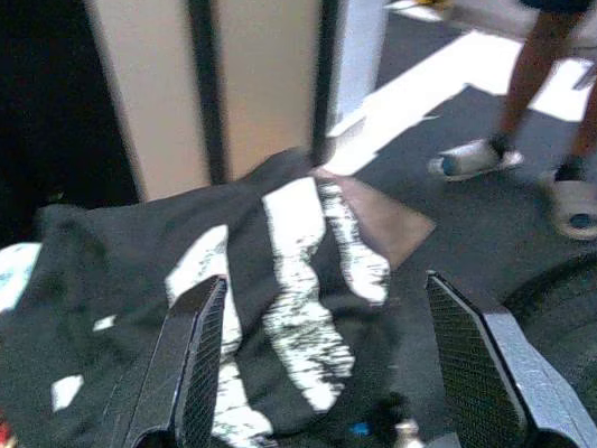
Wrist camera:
Measure the spot at pixel (17, 258) to the printed black garment at (282, 302), straight line.
A. 11.7cm
B. 20.8cm
Answer: B. 20.8cm
What's the spatial distance between the spot at pixel (101, 276) and the spot at pixel (123, 335)?
A. 7.5cm
B. 3.6cm
Answer: B. 3.6cm
what is the distance from camera to the spot at pixel (157, 15) minus the distance to the spot at pixel (101, 276)
A. 48.1cm
B. 5.7cm
C. 11.5cm
D. 23.6cm
Answer: A. 48.1cm
Guess how far the spot at pixel (210, 148) is from the lens.
A. 618.3cm
B. 176.2cm
C. 330.1cm
D. 94.1cm
Answer: D. 94.1cm
Tell me how far it is between the spot at pixel (157, 15) and the spot at pixel (322, 299).
A. 64.2cm
B. 94.7cm
Answer: A. 64.2cm
